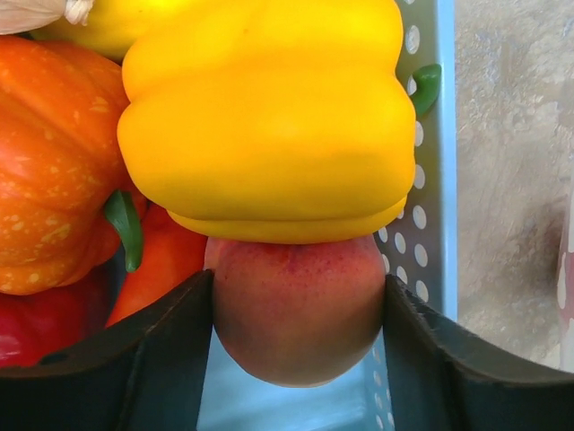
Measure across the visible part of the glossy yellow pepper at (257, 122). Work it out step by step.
Actual size ≈ 7.5 cm
Edges: (119, 122), (414, 122)
Size in the image = 414 - 119 = 295 px
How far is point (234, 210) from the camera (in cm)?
10.0
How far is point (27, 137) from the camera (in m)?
0.10
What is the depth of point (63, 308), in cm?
13.1
